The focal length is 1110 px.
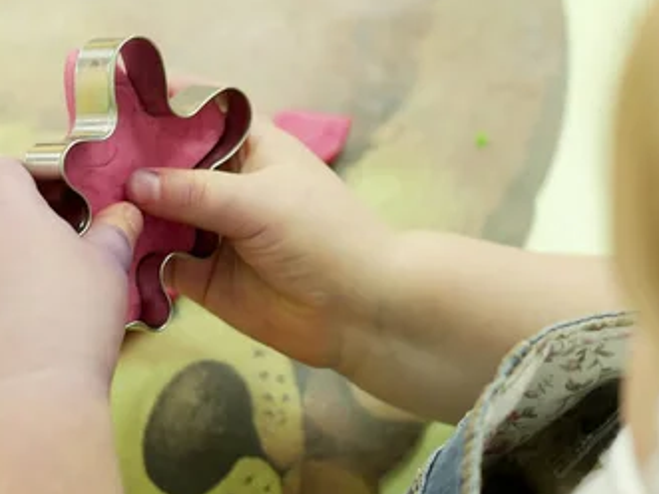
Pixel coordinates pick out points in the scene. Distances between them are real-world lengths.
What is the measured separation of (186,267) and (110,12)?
17 centimetres

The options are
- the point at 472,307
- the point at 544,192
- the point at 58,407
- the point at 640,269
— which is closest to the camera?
the point at 640,269

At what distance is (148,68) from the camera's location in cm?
44

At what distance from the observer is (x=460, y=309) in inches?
19.6

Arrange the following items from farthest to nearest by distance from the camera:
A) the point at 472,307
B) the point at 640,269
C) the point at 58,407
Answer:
the point at 472,307 > the point at 58,407 > the point at 640,269

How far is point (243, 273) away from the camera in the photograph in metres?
0.52

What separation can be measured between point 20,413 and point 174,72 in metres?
0.22

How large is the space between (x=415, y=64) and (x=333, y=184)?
5.4 inches

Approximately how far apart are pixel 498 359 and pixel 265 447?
0.39ft

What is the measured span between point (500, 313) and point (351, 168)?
0.44ft

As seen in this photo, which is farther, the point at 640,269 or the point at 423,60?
the point at 423,60

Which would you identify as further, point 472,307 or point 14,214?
point 472,307

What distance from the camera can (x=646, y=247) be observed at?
0.23 metres

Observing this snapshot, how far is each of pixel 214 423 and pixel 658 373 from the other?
0.30 meters

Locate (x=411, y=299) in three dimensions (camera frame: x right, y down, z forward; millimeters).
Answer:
(37, 24, 505)

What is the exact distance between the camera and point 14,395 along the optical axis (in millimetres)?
373

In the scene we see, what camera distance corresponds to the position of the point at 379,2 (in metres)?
0.63

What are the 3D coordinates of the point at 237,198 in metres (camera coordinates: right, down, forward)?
(-0.04, -0.02, 0.47)

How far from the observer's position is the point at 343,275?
502 millimetres

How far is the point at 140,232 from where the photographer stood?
44cm

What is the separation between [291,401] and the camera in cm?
54

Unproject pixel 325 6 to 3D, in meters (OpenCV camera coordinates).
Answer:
(0.00, -0.14, 0.62)

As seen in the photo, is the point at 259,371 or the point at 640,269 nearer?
the point at 640,269
